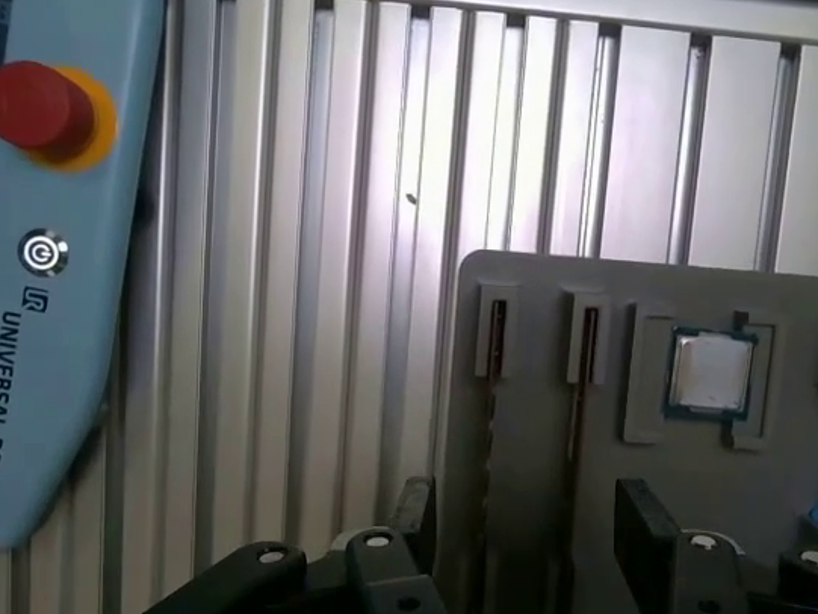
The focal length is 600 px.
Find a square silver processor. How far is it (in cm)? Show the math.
Pixel: (711, 360)
Edges: (706, 410), (715, 334)
Apparent size = √((715 - 706)² + (410 - 334)²) = 77 px
Real size ≈ 3.2 cm
Depth = focal length × real size / apparent size = 600 × 3.2 / 77 = 24.9 cm
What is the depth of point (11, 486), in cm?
22.7
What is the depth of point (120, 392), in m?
0.258
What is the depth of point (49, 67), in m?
0.194
